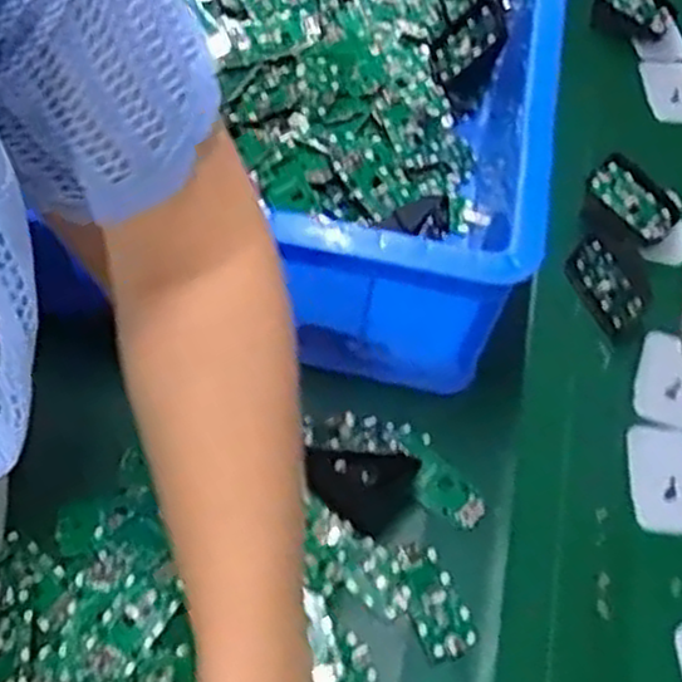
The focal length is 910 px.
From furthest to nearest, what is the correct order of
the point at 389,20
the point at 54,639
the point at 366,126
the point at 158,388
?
the point at 389,20
the point at 366,126
the point at 54,639
the point at 158,388

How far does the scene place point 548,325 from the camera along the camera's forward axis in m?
0.65

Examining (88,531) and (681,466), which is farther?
(681,466)

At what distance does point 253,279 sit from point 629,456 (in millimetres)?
348

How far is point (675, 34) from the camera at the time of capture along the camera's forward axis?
809mm

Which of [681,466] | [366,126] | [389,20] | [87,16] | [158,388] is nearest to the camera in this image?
[87,16]

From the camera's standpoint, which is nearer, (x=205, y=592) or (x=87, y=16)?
(x=87, y=16)

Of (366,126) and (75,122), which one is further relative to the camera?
(366,126)

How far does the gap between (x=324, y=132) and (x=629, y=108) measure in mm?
284

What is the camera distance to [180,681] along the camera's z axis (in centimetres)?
46.5

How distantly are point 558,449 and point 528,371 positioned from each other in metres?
0.06

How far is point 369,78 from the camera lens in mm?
684

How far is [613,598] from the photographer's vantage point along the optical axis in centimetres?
55.1

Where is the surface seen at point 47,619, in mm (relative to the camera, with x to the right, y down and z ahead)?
(-161, 153, 493)

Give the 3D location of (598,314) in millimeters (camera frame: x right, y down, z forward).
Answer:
(181, -19, 655)

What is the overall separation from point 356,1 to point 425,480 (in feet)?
1.32

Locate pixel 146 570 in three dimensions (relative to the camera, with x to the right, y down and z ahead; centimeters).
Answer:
(-10.7, 12.6, 49.6)

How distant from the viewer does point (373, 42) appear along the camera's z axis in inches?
28.30

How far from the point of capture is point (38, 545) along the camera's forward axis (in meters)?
0.52

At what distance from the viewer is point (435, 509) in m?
0.55

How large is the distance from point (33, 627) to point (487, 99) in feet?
1.66

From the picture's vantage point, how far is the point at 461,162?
68.5 centimetres

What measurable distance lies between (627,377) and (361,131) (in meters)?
0.26
